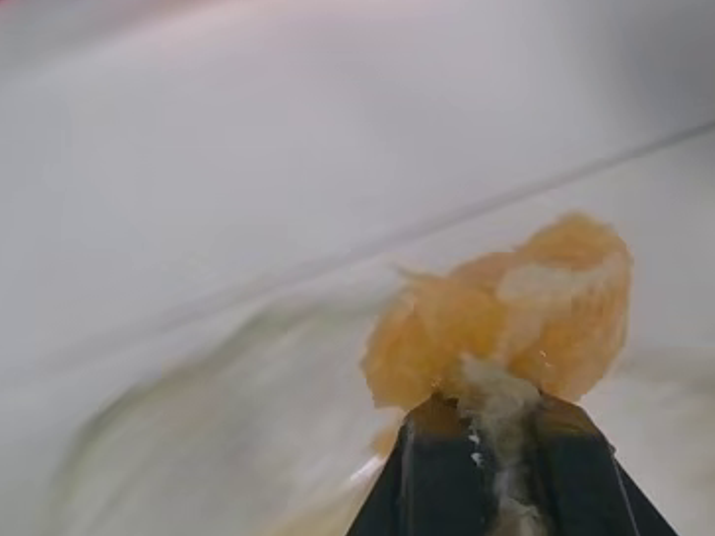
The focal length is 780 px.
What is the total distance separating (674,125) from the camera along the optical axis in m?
0.303

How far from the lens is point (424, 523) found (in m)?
0.067

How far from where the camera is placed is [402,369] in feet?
0.290

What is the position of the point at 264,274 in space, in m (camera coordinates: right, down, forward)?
(-0.032, 0.003, 0.277)

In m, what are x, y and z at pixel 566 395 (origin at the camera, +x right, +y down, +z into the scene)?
(0.027, 0.016, 0.097)

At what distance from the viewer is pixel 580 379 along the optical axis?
0.318ft

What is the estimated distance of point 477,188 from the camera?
292mm

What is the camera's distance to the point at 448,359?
84 millimetres

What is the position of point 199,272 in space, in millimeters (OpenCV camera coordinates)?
(-55, 2, 280)

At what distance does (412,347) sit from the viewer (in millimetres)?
86

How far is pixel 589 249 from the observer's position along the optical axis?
0.321 feet

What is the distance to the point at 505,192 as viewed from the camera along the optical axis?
0.953ft

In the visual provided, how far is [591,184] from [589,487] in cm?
23.6
